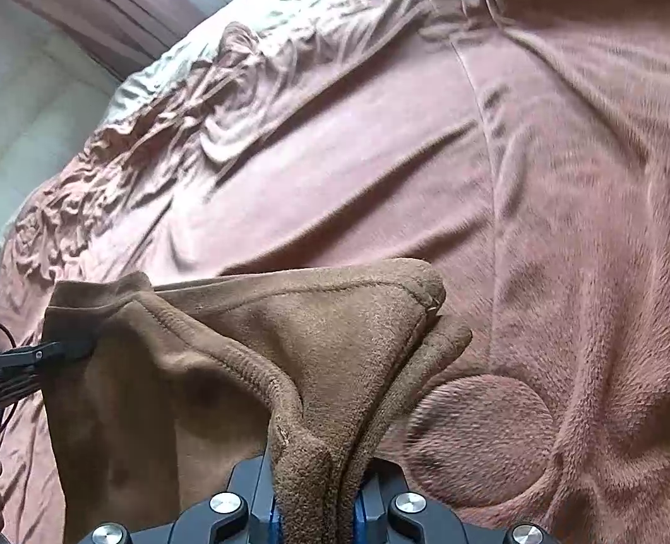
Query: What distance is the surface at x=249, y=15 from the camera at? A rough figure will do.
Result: It's about 81cm away.
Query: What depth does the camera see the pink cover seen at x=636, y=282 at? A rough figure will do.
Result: Roughly 12cm.
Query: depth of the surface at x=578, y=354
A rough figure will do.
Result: 11cm from the camera.
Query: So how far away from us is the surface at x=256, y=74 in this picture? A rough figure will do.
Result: Roughly 50cm.
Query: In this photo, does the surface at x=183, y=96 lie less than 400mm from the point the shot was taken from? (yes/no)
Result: no
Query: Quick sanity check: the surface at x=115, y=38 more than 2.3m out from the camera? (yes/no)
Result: no
